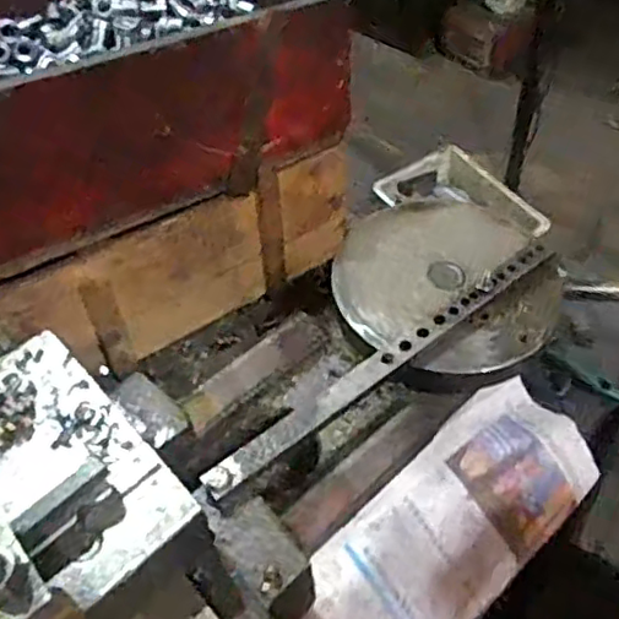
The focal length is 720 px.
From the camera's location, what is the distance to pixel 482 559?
1.938 feet

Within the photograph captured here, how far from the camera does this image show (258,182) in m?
0.66

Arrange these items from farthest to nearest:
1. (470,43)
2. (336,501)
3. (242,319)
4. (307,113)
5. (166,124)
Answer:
(470,43) > (242,319) > (307,113) > (166,124) > (336,501)

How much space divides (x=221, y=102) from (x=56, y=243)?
17.0 centimetres

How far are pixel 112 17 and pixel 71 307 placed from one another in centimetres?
25.3

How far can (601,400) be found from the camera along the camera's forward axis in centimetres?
67.1

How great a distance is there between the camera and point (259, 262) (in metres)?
0.73

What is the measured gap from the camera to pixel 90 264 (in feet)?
2.03

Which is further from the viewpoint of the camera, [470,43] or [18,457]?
[470,43]

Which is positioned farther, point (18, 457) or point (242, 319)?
point (242, 319)

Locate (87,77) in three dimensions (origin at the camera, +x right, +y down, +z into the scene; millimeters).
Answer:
(-157, -164, 506)

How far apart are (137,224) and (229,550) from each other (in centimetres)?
28.5

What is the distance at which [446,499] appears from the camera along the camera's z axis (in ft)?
1.97

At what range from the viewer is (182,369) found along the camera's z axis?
72.8 centimetres

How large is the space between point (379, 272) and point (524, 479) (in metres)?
0.21

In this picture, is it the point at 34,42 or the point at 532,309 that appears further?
the point at 34,42

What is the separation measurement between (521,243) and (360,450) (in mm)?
240

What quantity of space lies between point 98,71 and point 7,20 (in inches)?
8.15

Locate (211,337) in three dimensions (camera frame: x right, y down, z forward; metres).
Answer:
(-0.096, 0.026, 0.739)

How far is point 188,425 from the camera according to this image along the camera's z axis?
528 mm

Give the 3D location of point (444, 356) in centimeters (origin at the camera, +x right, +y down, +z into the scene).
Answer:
(10.2, 3.4, 54.5)

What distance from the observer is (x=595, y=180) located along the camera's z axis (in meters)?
1.86

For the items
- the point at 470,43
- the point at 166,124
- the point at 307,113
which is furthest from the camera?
the point at 470,43
